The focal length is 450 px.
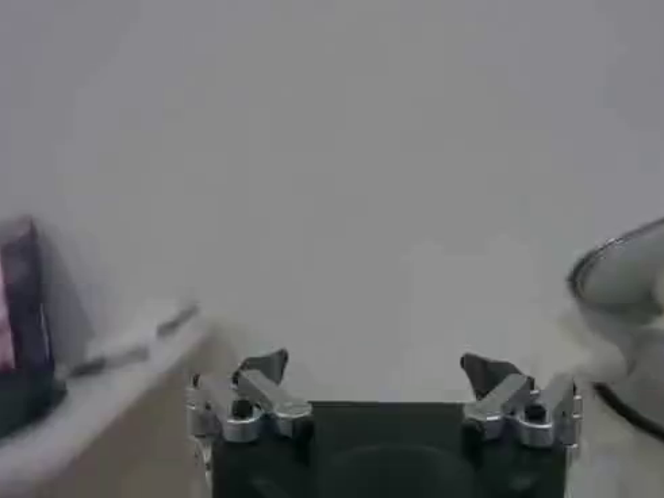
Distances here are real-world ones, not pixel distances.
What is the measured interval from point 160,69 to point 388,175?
0.317 metres

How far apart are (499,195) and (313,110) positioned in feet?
0.850

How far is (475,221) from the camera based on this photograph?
1.832 ft

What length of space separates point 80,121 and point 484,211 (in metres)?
0.529

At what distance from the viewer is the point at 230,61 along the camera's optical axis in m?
0.565

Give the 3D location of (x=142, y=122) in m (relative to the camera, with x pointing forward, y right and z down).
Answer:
(0.580, -0.241, -0.162)

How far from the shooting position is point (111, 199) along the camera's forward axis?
0.596 meters

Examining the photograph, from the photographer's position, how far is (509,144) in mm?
540

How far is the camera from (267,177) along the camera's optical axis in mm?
577

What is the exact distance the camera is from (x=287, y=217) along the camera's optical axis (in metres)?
0.581

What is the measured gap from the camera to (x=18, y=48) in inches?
22.64

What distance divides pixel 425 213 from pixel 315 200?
5.54 inches

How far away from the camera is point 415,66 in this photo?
544mm

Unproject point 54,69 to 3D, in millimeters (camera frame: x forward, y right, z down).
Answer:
(578, -349, -226)

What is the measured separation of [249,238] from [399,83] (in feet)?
0.900

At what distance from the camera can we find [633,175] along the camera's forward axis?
20.87 inches

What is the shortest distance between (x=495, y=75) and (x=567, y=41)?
92 millimetres

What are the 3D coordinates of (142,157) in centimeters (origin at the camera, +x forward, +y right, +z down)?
(58.5, -24.3, -11.8)
